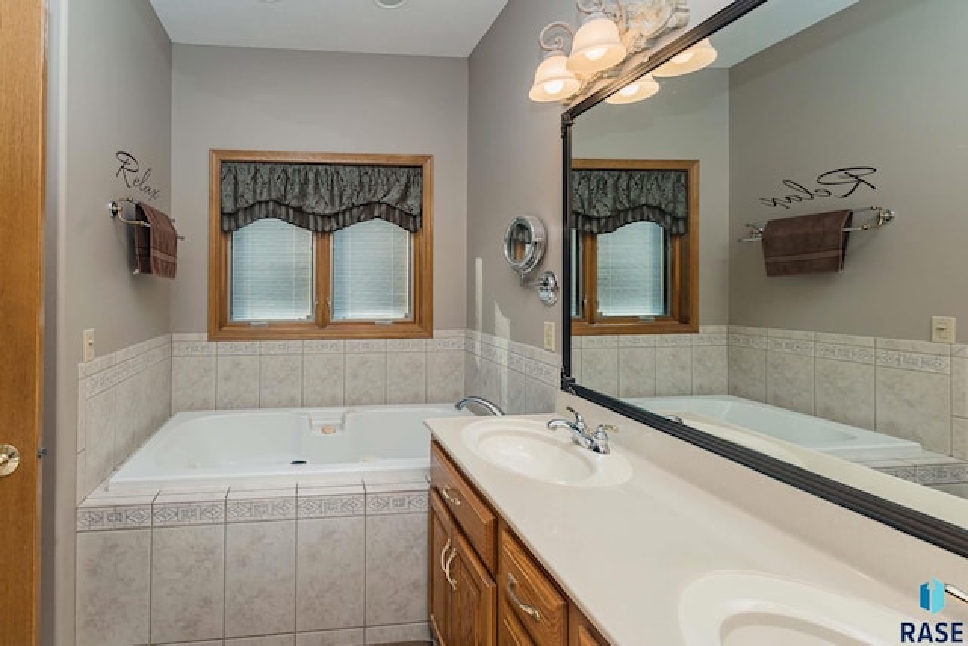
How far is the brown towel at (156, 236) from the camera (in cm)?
245.3
